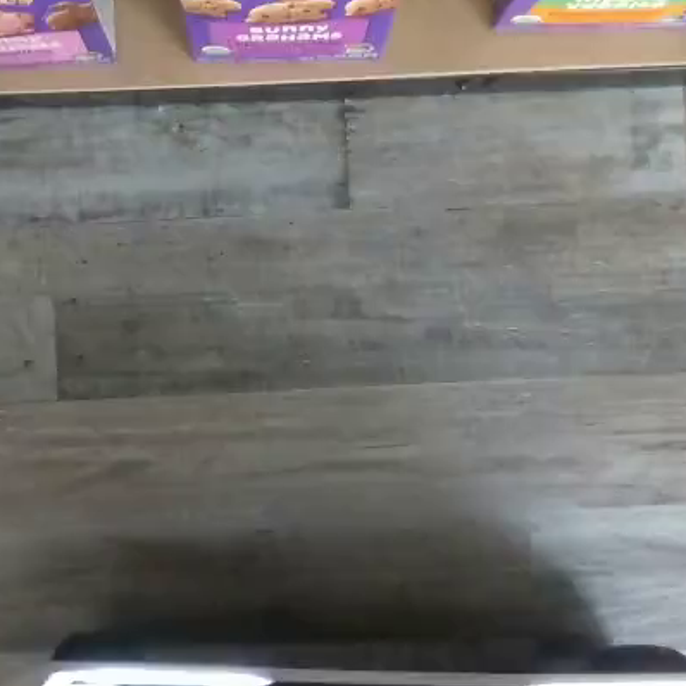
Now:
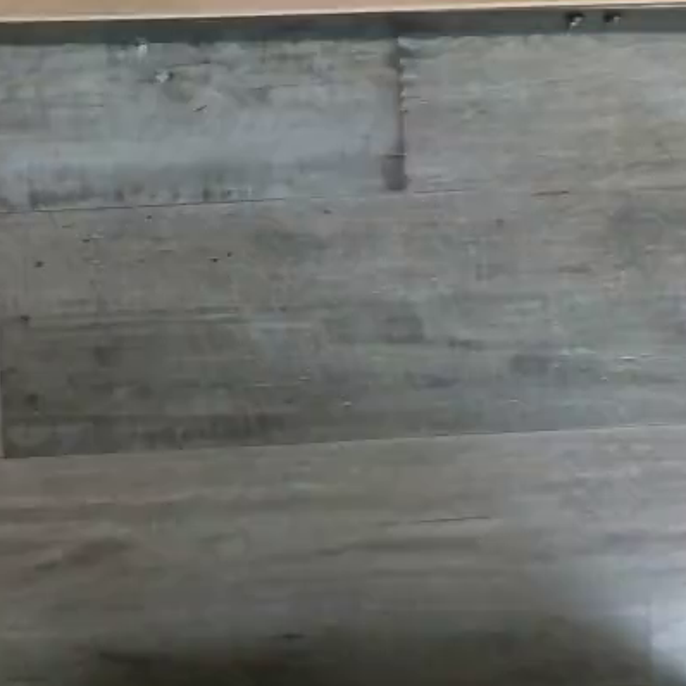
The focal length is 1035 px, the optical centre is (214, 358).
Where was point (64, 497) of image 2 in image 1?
[101, 429]
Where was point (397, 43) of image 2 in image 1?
[344, 103]
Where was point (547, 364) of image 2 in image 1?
[452, 333]
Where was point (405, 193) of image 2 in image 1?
[349, 210]
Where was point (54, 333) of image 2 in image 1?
[95, 311]
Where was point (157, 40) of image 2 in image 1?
[172, 102]
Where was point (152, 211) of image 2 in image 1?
[166, 223]
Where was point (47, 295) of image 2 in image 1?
[90, 284]
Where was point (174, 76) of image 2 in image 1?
[183, 127]
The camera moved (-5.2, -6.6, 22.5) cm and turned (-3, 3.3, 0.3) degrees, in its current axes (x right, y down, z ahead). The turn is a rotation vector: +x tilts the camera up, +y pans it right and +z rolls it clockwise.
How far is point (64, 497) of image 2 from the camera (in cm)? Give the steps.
Same point in image 1: (101, 429)
Lens distortion: small
Corrected for the turn = (101, 429) rotated by (3, -3.3, -0.3) degrees = (41, 376)
Shift in y = 376 − 497 = -121 px
Pixels from centre = 376 − 358 = 18 px
Depth = (focal length × move down − pixels from centre × move ahead) / shift = (1035 × (-6.6) − 18 × 22.5) / (-121) = (-6831 − 405) / (-121) = -7236 / (-121) = 59.8 cm
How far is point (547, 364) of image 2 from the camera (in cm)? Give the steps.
Same point in image 1: (452, 333)
Lens distortion: small
Corrected for the turn = (452, 333) rotated by (3, -3.3, -0.3) degrees = (390, 278)
Shift in x = 390 − 547 = -157 px
Pixels from centre = 390 − 214 = 176 px
Depth = (focal length × move right − pixels from centre × move ahead) / shift = (1035 × (-5.2) − 176 × 22.5) / (-157) = (-5382 − 3960) / (-157) = -9342 / (-157) = 59.5 cm
